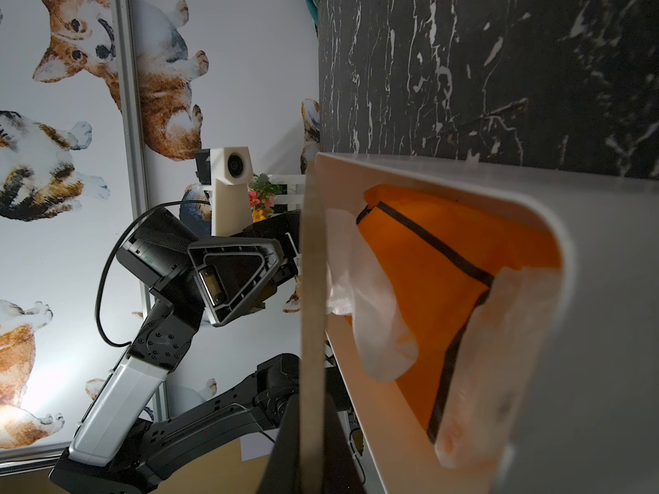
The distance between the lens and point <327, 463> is 6.6 centimeters.
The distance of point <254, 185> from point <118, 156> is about 34.1 centimeters.
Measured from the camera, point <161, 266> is 28.9 centimeters away.
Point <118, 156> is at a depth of 59.8 centimeters.
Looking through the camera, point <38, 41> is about 54.1 centimeters away.
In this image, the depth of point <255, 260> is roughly 22.5 centimeters.
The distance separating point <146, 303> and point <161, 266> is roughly 44.9 centimeters.
